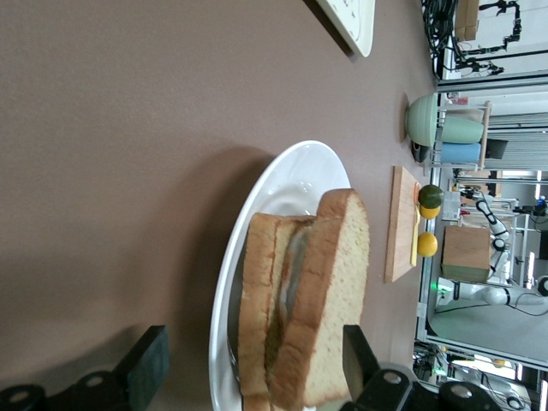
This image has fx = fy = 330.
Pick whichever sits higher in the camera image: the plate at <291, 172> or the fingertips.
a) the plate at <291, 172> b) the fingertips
a) the plate at <291, 172>
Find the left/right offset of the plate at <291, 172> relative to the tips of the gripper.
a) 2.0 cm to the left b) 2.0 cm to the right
b) 2.0 cm to the right
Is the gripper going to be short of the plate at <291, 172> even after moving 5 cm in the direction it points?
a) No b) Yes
b) Yes
